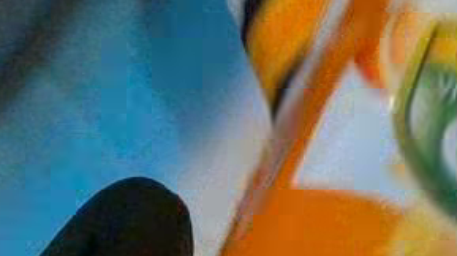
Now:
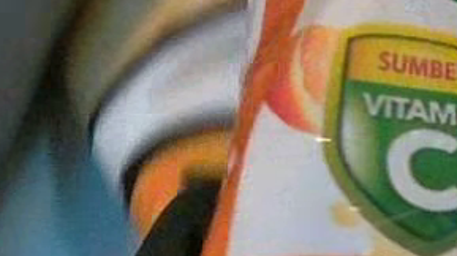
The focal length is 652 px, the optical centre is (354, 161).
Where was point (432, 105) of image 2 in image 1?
moved
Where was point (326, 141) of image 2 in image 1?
moved
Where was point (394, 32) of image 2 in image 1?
moved
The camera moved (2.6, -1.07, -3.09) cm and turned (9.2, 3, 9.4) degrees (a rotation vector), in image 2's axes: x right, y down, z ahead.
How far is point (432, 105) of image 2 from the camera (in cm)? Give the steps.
Same point in image 1: it moved, so can't triangulate
Depth ≈ 6.6 cm
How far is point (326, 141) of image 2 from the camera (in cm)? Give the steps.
Same point in image 1: it moved, so can't triangulate
Depth ≈ 6.5 cm
